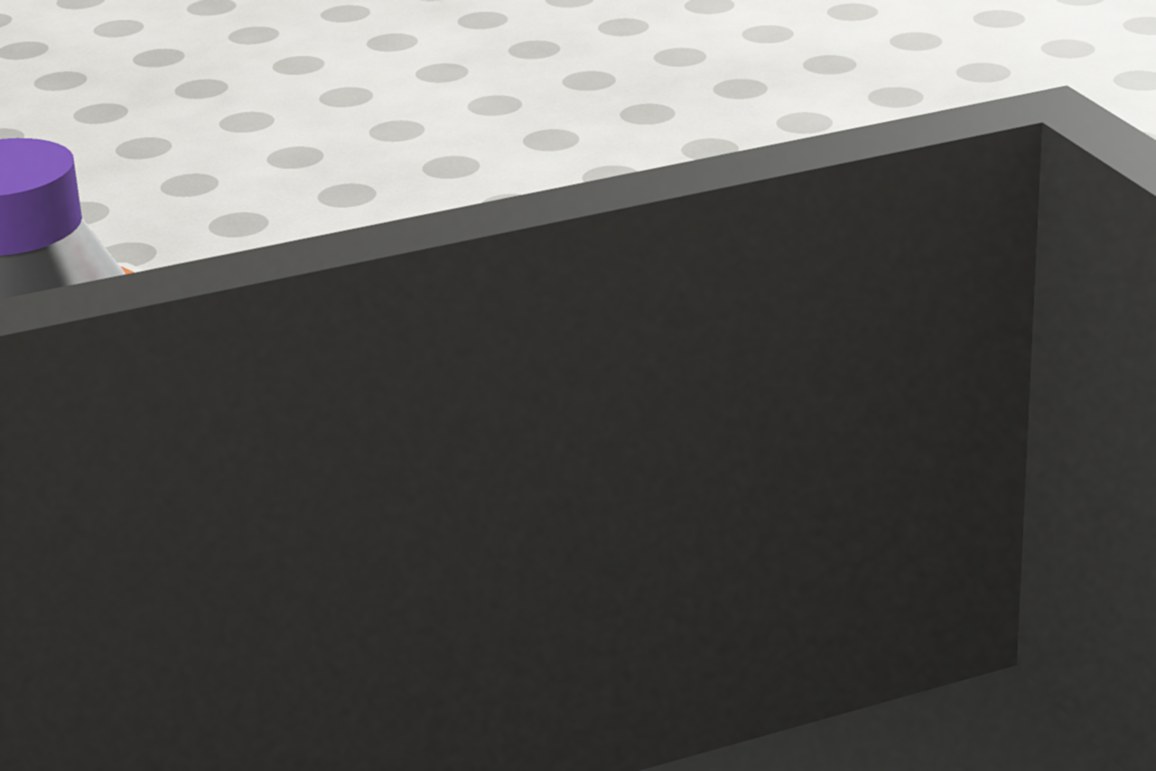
(1) From this vantage point, how far off is pixel (66, 435)?
Solution: 16.6 inches
(2) What's the depth of pixel (396, 734) in this frame?
Solution: 18.6 inches
(3) Checking: how far is pixel (1104, 726) from my camera right now?
Solution: 19.5 inches
(4) From this vantage point, how far off is pixel (1069, 492)?
Solution: 19.3 inches
(5) Range to pixel (926, 473)?
Solution: 19.5 inches
(6) depth from camera for pixel (1052, 146)
Solution: 18.4 inches
